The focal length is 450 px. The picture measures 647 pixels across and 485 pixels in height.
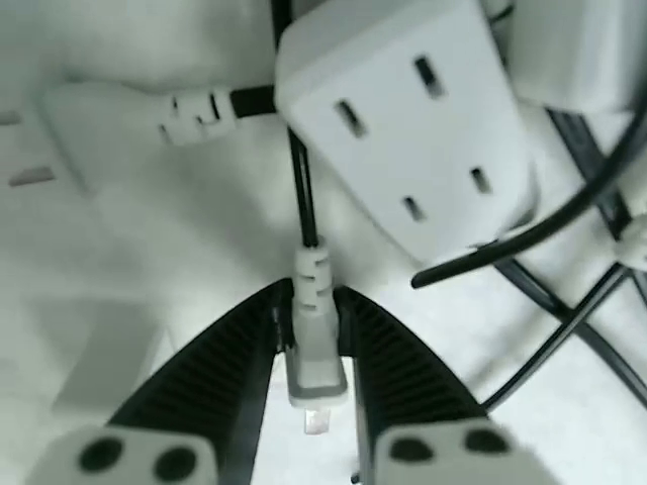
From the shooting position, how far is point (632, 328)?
121 millimetres

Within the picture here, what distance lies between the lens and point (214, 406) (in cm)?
8.5

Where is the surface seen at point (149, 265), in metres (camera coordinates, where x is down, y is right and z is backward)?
(0.006, -0.048, -0.120)

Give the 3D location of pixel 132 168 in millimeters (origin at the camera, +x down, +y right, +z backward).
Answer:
(-17, -45, -102)

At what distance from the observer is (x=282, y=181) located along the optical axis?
10.3 centimetres

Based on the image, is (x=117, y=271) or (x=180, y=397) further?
(x=117, y=271)

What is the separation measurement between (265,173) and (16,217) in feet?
0.215

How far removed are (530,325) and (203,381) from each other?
8.5 centimetres

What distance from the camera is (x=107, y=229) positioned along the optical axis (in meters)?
0.114

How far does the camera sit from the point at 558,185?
0.323 ft

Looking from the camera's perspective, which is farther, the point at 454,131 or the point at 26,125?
the point at 26,125

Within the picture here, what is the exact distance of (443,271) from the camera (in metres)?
0.102

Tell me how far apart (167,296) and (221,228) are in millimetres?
30

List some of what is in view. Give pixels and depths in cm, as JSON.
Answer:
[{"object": "outlet block", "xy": [404, 121], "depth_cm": 6.7}, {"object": "white two-prong plug", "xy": [311, 358], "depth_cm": 11.3}]

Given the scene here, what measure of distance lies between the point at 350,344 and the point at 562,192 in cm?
5.9

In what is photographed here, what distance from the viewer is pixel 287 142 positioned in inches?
3.83

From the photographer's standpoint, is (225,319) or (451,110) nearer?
(451,110)

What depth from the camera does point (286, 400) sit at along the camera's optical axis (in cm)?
15.0
